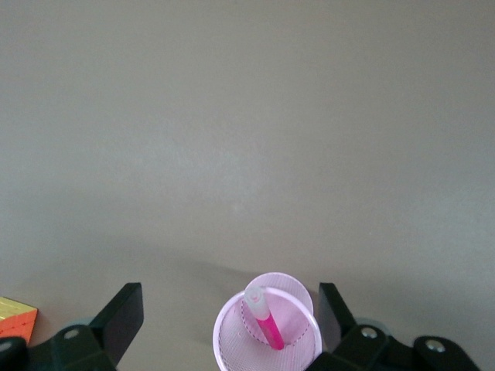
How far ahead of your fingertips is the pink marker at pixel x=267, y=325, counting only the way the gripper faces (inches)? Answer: 3.9
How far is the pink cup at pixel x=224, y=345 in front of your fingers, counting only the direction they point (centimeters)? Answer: 9.5
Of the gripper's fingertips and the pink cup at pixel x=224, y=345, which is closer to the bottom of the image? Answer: the pink cup at pixel x=224, y=345
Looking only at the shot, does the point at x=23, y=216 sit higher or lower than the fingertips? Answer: higher
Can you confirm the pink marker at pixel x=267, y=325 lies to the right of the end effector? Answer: yes
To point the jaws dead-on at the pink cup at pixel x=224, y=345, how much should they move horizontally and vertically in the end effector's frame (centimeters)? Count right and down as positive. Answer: [-1.2, 8.6]
